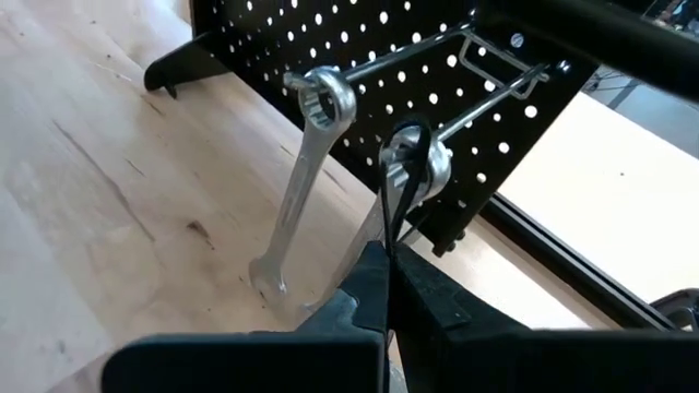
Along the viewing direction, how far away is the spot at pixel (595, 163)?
24 inches
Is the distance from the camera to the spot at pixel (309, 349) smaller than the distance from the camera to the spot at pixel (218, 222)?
yes
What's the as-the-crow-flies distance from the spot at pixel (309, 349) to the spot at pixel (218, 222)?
9 inches
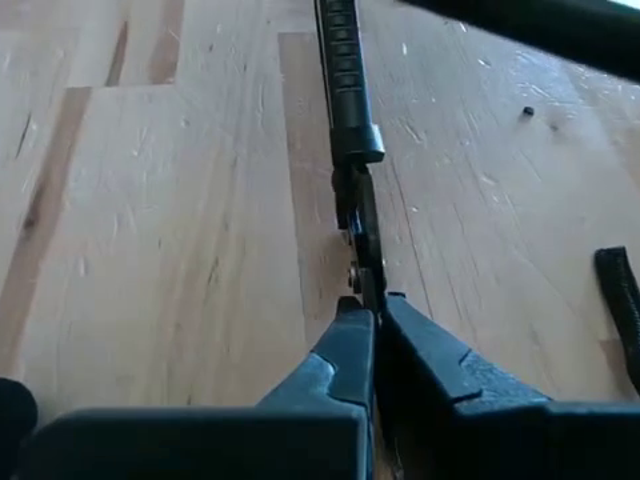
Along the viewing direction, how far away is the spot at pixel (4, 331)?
4 inches
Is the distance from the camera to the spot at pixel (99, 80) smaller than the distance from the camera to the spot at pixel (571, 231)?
no
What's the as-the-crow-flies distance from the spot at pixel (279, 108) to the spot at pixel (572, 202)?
4 inches
